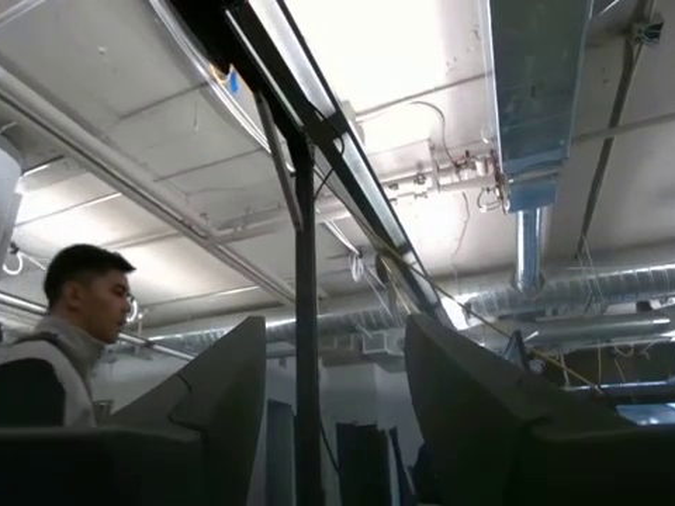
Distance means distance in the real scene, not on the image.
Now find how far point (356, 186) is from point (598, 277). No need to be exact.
11 feet

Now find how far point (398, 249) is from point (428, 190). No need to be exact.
3 feet

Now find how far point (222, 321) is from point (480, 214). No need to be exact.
10 feet

